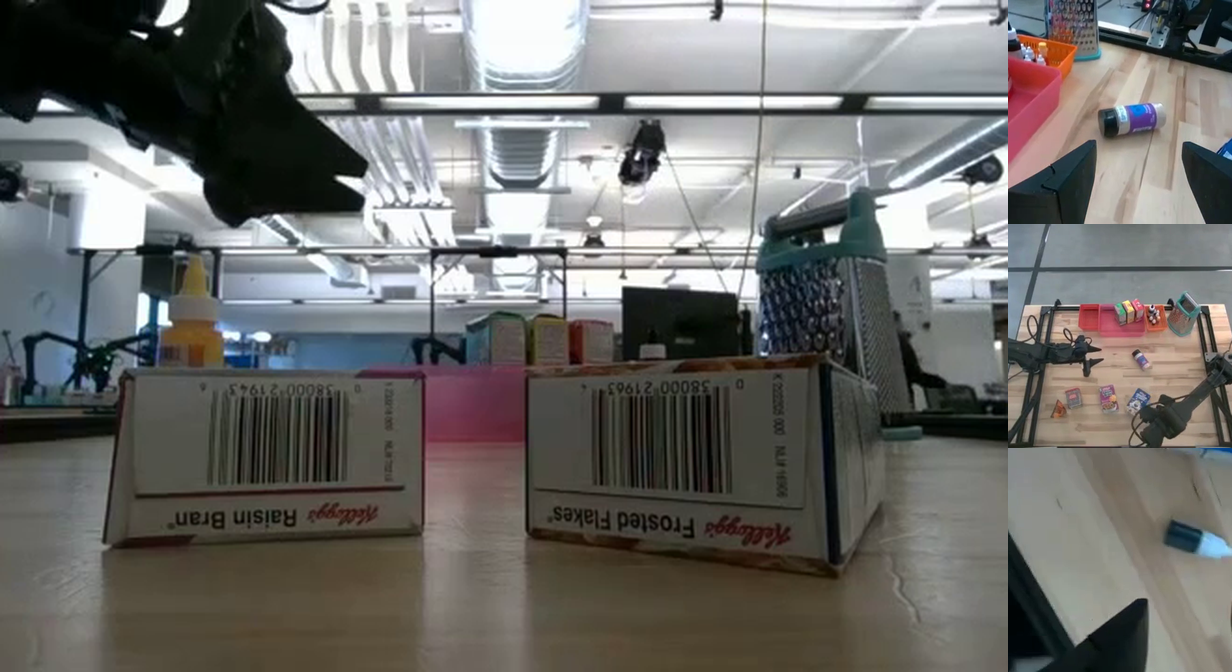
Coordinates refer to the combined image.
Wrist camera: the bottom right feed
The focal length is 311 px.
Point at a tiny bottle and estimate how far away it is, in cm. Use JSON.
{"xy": [1197, 541], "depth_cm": 20.7}
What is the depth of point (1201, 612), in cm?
23.8
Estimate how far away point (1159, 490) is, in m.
0.21
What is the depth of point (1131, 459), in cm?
20.9
